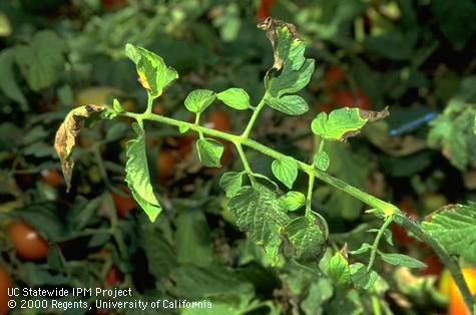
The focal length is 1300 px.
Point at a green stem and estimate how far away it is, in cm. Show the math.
Location: (273, 154)
Edge pixels: (126, 112), (397, 209)
Size in the image = sqrt((397 - 126)^2 + (209 - 112)^2) = 288 px
True size: about 21.6 cm
Depth = focal length * true size / size in the image = 1300 * 21.6 / 288 = 97.5 cm
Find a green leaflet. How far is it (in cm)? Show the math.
Location: (140, 175)
Edge pixels: (132, 124), (151, 221)
Size in the image = sqrt((151 - 132)^2 + (221 - 124)^2) = 99 px
True size: about 7.3 cm
Depth = focal length * true size / size in the image = 1300 * 7.3 / 99 = 95.9 cm
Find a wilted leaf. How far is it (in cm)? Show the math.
Location: (70, 137)
Edge pixels: (66, 190), (81, 106)
Size in the image = sqrt((81 - 66)^2 + (190 - 106)^2) = 85 px
True size: about 6.4 cm
Depth = focal length * true size / size in the image = 1300 * 6.4 / 85 = 97.9 cm
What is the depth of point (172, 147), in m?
1.392
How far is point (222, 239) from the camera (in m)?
1.294
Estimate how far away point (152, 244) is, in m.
1.241
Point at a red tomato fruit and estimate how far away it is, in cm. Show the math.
Location: (28, 241)
Edge pixels: (10, 224), (45, 257)
Size in the image = sqrt((45 - 10)^2 + (257 - 224)^2) = 48 px
True size: about 4.8 cm
Depth = focal length * true size / size in the image = 1300 * 4.8 / 48 = 130.0 cm
